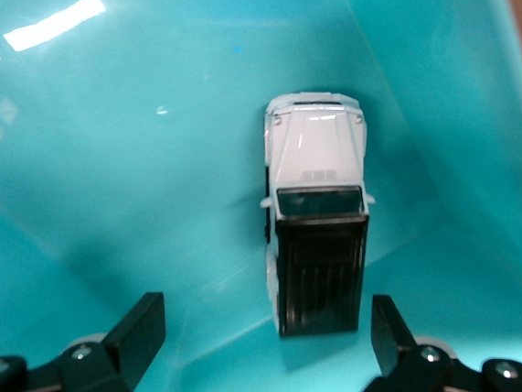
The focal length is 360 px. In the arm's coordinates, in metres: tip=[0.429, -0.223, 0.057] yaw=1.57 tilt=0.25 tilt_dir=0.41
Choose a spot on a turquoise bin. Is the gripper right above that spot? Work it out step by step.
Turquoise bin: pixel (133, 105)
Going straight down, the gripper lands at: (269, 272)
Offset right in the picture ~ -0.068 m
Offset up in the picture ~ 0.083 m
Picture right, in the arm's axes = (cos(yaw), sin(yaw)) = (cos(1.57), sin(1.57)) = (0.001, 1.000)
Picture up, in the arm's axes = (-sin(yaw), cos(yaw)) = (-1.000, 0.001)
Move = offset right * picture right + offset up * picture up = -0.068 * (0.001, 1.000) + 0.083 * (-1.000, 0.001) = (-0.083, -0.068) m
Target = tip + move = (0.429, -0.223) + (-0.083, -0.068) = (0.346, -0.291) m
Length of the move = sqrt((-0.083)**2 + (-0.068)**2) = 0.107 m
Lined up (within 0.02 m)? 0.107 >= 0.02, so no
